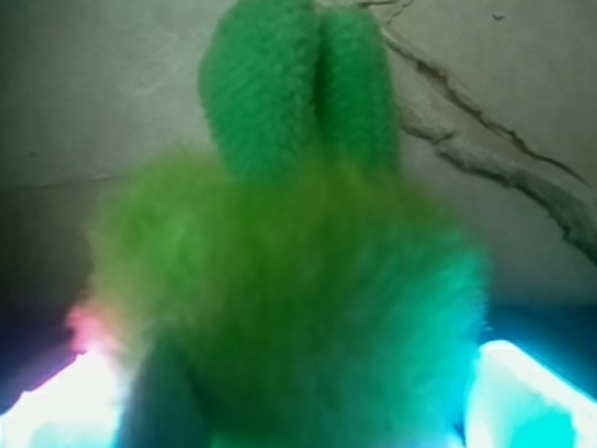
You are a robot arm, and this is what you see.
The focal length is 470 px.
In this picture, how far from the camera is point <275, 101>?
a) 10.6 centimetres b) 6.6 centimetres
b)
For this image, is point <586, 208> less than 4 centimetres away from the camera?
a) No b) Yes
a)
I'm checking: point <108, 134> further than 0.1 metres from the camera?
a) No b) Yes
a)
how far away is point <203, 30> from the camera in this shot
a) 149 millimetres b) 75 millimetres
b)
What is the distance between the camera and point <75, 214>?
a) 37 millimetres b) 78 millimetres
b)
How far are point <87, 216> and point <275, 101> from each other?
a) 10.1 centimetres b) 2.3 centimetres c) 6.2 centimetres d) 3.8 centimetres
d)
